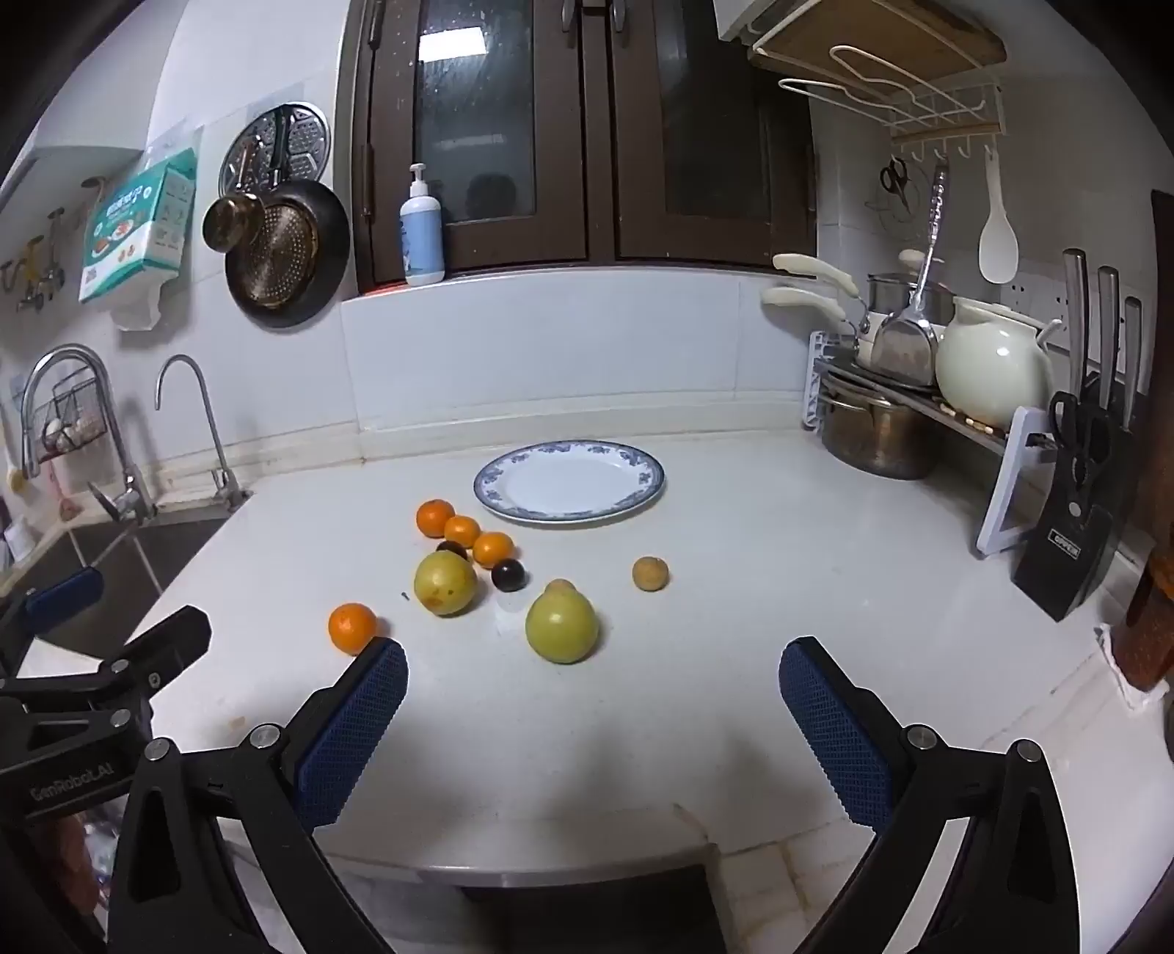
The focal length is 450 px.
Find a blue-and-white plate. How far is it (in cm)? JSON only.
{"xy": [560, 481], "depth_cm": 52.9}
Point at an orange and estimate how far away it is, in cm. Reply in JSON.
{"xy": [352, 624], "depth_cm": 27.8}
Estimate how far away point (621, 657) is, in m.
0.292
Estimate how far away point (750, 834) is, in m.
0.172
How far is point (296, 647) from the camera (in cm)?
28.9
